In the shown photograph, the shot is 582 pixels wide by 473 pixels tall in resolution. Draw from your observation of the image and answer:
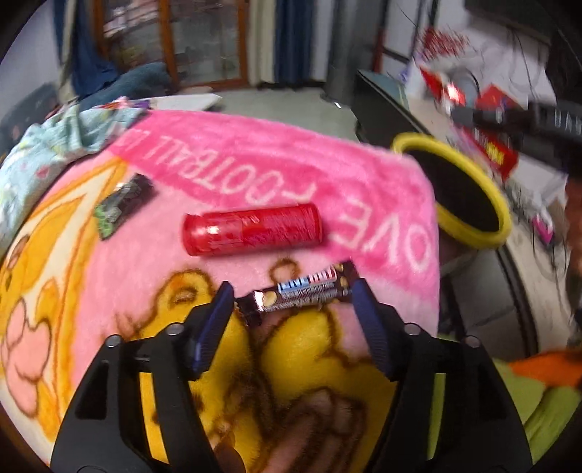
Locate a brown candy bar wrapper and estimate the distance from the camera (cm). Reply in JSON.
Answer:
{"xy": [301, 291], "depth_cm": 13.4}

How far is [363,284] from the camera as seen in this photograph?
0.339 ft

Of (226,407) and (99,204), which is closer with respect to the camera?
(226,407)

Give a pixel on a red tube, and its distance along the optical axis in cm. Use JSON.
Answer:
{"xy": [250, 229], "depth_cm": 14.2}

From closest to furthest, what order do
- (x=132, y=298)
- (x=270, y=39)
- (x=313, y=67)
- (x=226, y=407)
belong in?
(x=226, y=407)
(x=132, y=298)
(x=270, y=39)
(x=313, y=67)

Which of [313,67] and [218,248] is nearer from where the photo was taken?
[218,248]

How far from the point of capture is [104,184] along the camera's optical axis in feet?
0.679

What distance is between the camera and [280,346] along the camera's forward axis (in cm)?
12.3

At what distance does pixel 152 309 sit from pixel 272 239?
0.329 feet

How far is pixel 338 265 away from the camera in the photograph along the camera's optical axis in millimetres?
143

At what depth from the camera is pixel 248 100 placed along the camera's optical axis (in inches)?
65.30

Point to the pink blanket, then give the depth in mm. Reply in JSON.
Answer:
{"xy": [254, 164], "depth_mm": 225}

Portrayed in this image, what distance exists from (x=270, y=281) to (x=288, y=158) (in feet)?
0.460

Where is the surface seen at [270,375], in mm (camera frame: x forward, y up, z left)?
(112, -85, 12)

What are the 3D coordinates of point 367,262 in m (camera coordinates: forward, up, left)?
(0.159, -0.023, -0.057)

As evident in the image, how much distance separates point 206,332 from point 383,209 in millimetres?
176

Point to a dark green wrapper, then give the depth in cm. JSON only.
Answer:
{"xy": [122, 207], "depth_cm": 16.8}

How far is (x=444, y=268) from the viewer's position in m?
0.334

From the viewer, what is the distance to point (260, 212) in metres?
0.147

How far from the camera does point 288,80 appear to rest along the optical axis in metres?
1.669

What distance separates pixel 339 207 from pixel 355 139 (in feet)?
4.296
